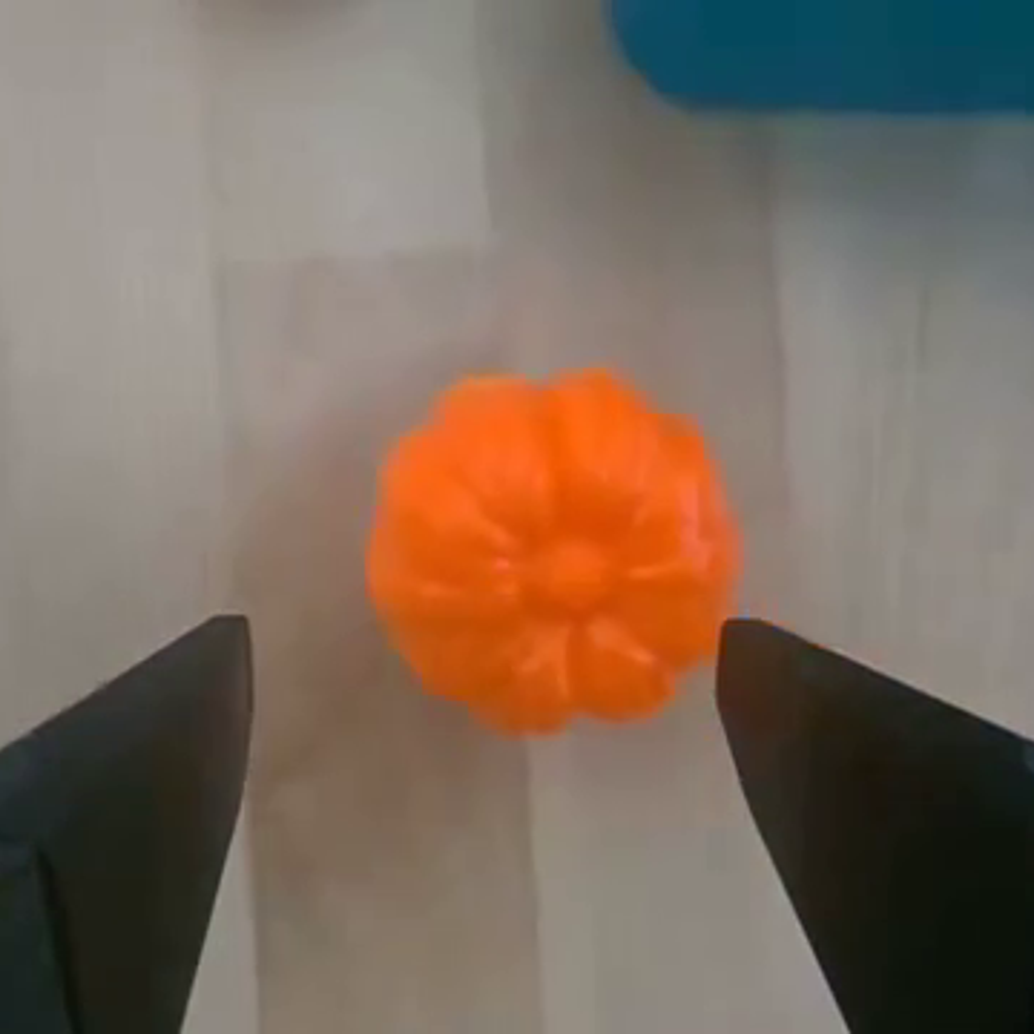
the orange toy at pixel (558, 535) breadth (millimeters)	51
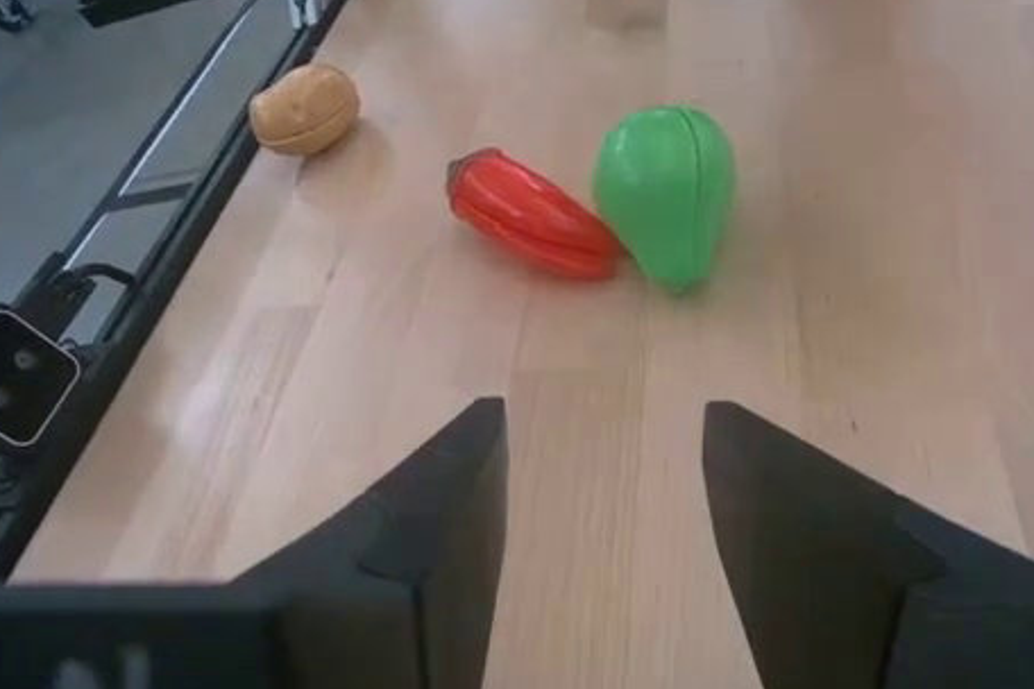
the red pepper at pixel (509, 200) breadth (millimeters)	31
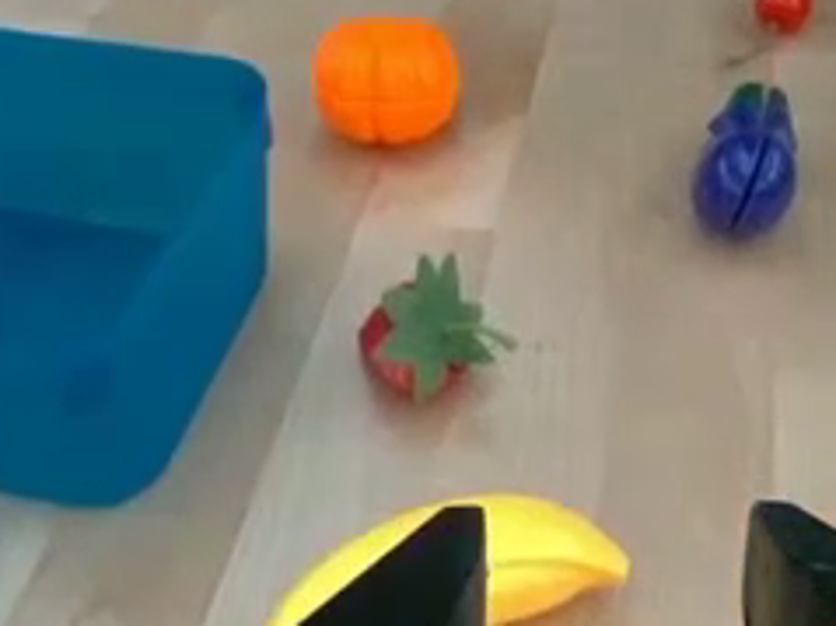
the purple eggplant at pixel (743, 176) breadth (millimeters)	30
